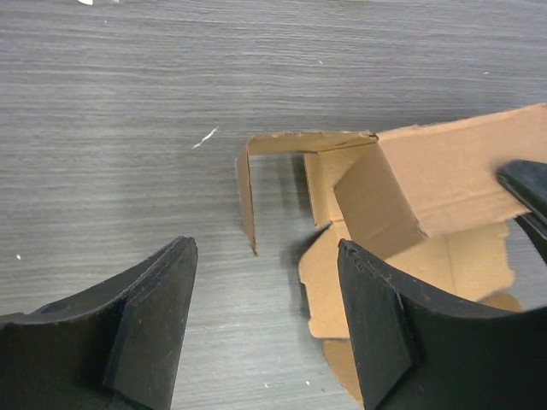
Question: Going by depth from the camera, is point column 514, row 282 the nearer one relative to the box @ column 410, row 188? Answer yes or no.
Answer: No.

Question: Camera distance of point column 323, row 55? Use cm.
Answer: Somewhere near 27.3 cm.

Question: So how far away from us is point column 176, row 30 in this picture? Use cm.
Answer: The camera is 25.3 cm from point column 176, row 30.

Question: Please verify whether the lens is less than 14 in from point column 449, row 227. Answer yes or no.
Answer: Yes.

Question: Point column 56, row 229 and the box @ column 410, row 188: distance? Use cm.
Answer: Best guess: 23.9 cm.

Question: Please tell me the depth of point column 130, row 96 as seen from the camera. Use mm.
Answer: It's roughly 248 mm from the lens.

